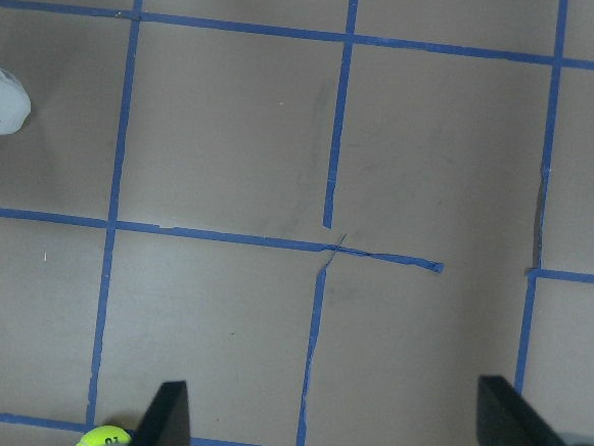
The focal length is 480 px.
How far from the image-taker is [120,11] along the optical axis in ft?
1.75

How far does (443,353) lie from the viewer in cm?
54.2

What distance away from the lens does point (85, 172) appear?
0.54 m

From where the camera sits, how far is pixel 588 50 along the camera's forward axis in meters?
0.53

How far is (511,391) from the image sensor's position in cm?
13.3

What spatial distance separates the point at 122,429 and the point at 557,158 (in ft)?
1.87

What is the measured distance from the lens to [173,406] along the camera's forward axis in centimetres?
12.9

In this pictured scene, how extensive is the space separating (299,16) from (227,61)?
0.312ft

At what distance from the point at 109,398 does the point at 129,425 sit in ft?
0.12

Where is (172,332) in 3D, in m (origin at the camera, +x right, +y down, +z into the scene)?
(-0.142, 0.126, 0.543)

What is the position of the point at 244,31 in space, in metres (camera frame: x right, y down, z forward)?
(-0.059, -0.217, 0.533)

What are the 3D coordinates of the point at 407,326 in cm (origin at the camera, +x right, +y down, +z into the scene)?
(12.5, 11.8, 54.1)

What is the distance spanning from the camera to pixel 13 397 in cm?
54.5

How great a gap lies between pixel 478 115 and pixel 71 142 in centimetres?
46.3

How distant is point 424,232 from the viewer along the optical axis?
0.54m

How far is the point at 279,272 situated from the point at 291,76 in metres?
0.22

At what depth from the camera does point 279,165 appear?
0.54 m
